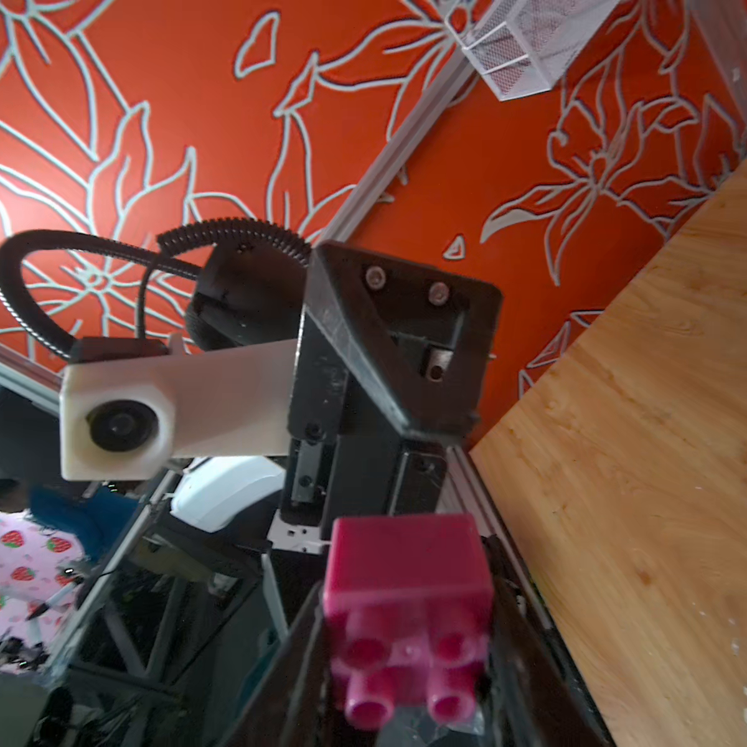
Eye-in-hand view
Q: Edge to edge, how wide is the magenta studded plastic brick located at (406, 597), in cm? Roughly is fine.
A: I'd estimate 3 cm.
